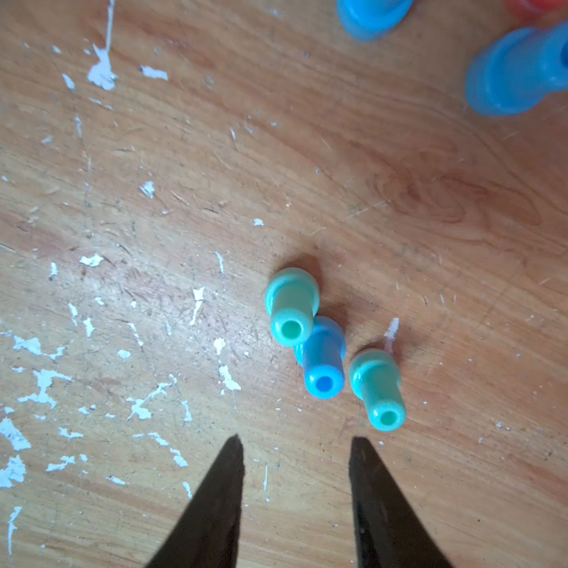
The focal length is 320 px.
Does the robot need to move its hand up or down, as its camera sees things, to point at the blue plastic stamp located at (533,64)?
up
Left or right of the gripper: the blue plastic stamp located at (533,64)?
right
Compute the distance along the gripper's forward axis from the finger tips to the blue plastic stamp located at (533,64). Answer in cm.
approx. 5.6cm
